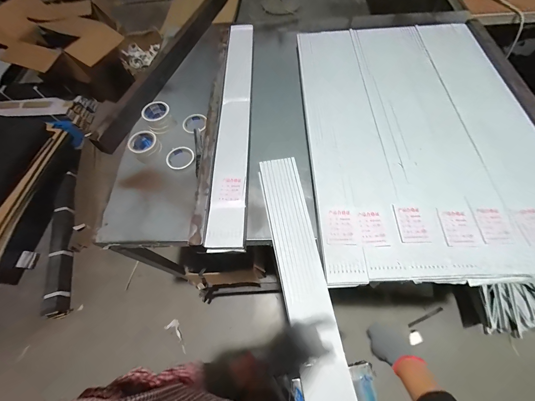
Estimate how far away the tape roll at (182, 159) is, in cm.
79.9
